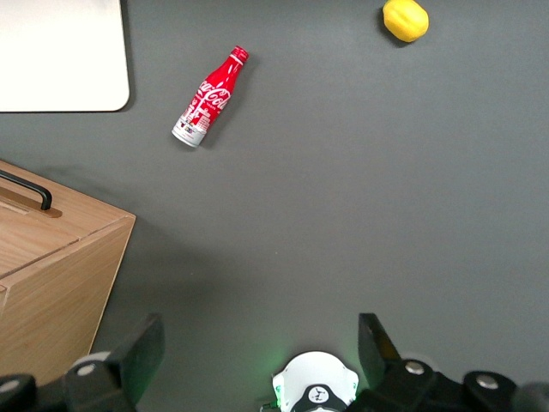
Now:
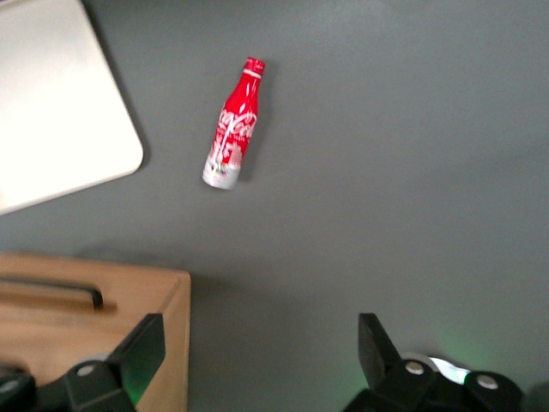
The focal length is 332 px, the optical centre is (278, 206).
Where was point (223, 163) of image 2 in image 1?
[192, 122]
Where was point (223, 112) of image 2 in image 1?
[204, 82]
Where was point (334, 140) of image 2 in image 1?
[289, 134]
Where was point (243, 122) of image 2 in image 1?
[217, 94]
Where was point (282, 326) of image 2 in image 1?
[204, 287]
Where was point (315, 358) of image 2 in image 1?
[225, 326]
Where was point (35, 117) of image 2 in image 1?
[46, 40]
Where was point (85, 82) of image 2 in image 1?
[99, 25]
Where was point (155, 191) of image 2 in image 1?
[129, 134]
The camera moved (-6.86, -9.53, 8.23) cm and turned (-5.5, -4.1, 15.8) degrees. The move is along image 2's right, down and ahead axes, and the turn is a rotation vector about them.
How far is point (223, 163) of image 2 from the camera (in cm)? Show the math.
In image 1: (192, 122)
Lens distortion: small
Corrected for the turn = (192, 122) rotated by (5.5, 4.1, -15.8) degrees = (191, 113)
Parallax in y = 113 - 163 = -50 px
Pixels from centre = 113 - 206 = -93 px
Depth = (focal length * move down - pixels from centre * move ahead) / parallax = (332 * (-9.53) - (-93) * 8.23) / (-50) = (-3163.96 - (-765.39)) / (-50) = -2398.57 / (-50) = 48.0 cm
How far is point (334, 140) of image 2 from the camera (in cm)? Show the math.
In image 1: (289, 134)
Lens distortion: small
Corrected for the turn = (289, 134) rotated by (5.5, 4.1, -15.8) degrees = (288, 96)
Parallax in x = 288 - 334 = -46 px
Pixels from centre = 288 - 278 = 10 px
Depth = (focal length * move right - pixels from centre * move ahead) / parallax = (332 * (-6.86) - 10 * 8.23) / (-46) = (-2277.52 - 82.3) / (-46) = -2359.82 / (-46) = 51.3 cm
